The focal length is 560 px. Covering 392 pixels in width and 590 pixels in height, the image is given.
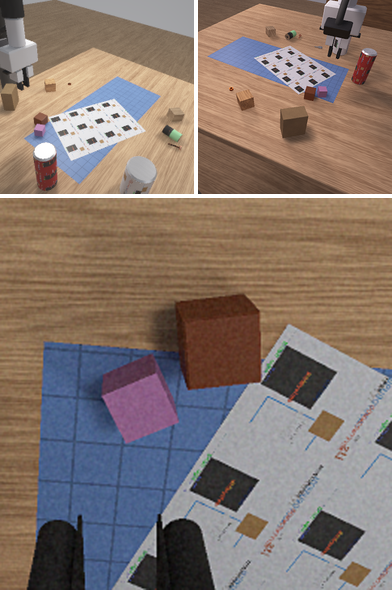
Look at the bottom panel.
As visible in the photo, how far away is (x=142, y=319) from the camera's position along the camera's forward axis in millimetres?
276

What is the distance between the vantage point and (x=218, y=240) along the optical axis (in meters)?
0.266

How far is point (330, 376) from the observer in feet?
0.990

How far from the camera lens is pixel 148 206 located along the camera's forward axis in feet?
0.836

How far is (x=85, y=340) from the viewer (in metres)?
0.276

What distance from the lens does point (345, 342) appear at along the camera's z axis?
0.296 meters

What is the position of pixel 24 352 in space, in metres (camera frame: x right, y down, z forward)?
(-0.087, -0.021, 0.274)

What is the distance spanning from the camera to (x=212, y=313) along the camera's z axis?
0.819 feet

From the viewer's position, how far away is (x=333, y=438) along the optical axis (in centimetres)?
31.7

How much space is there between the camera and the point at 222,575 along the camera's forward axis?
0.346 metres
